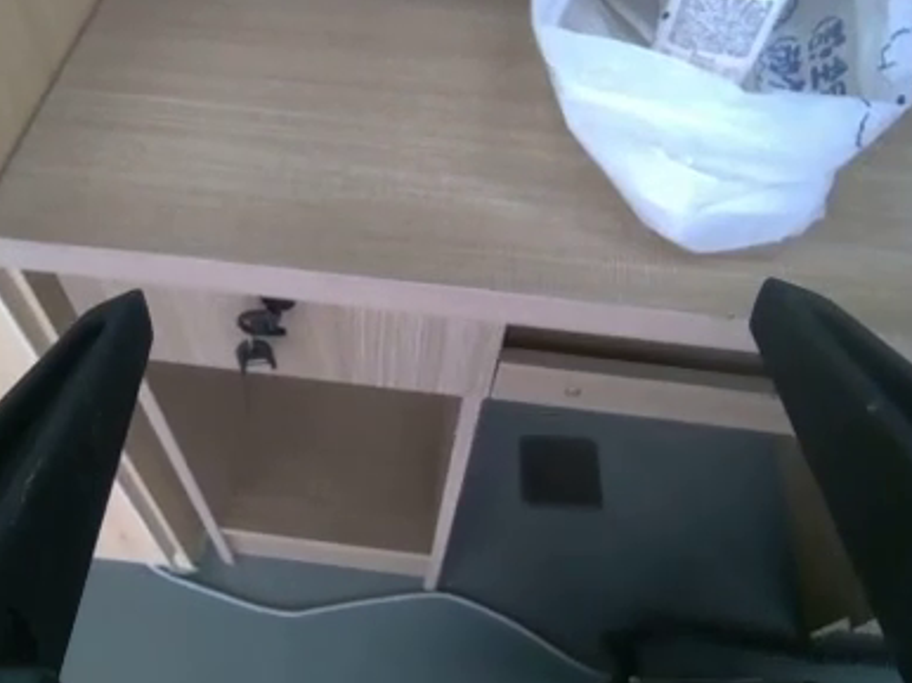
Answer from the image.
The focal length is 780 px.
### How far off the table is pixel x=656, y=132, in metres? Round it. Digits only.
0.06

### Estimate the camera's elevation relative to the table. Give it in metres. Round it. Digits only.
0.34

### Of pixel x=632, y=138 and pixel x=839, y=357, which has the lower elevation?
pixel x=632, y=138

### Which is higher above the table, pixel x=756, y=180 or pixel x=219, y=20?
pixel x=756, y=180

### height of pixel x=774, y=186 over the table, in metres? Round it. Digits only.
0.04

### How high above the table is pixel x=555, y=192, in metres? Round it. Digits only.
0.00

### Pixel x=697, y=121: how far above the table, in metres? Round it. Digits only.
0.07

